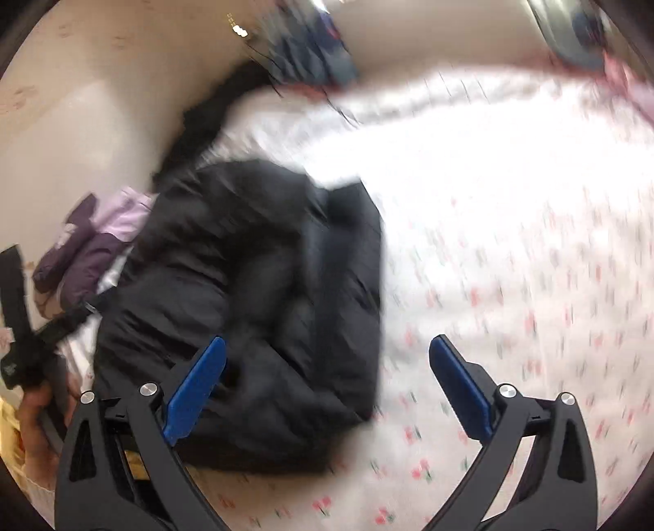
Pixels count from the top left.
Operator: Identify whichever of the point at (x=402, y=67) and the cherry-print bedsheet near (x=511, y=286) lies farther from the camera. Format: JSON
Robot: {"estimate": "point at (x=402, y=67)"}
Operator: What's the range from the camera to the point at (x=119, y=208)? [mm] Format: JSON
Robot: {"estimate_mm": 391}
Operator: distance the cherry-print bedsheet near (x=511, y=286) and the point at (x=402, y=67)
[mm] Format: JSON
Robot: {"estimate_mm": 925}
